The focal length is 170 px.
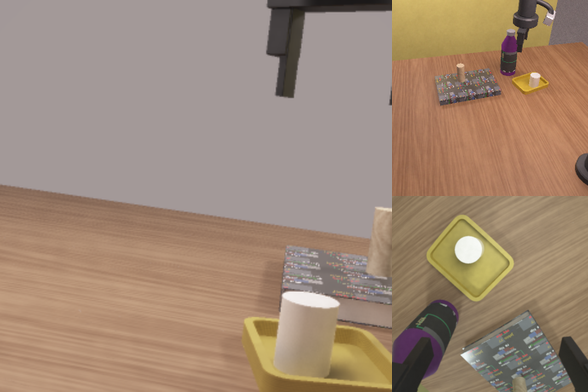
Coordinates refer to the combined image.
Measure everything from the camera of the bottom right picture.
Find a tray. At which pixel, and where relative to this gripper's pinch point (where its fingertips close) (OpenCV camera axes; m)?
(475, 272), offset (-0.026, -0.068, 0.156)

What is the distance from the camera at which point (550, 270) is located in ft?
0.827

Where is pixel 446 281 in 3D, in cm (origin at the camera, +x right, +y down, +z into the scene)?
(-7.1, -2.1, 26.3)

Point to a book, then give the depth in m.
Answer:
[517,357], 0.280 m

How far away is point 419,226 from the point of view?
23.7cm

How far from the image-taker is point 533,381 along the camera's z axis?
0.299 metres

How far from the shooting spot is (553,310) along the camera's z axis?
0.272m

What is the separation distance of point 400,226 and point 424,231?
0.166 feet

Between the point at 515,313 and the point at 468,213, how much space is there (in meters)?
0.181

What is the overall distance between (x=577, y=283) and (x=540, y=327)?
103 millimetres

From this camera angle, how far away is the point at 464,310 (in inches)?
10.92

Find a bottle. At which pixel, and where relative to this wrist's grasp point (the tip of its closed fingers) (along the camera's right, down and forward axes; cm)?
(431, 326), offset (-7.5, 0.5, 9.2)

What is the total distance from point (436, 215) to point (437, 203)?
0.065 ft

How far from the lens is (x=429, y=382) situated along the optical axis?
33.9 cm

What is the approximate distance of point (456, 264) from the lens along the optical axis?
0.251 meters

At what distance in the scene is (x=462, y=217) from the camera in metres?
0.219

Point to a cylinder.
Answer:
(469, 249)

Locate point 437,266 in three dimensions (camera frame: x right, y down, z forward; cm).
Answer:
(-8.0, -4.3, 24.1)
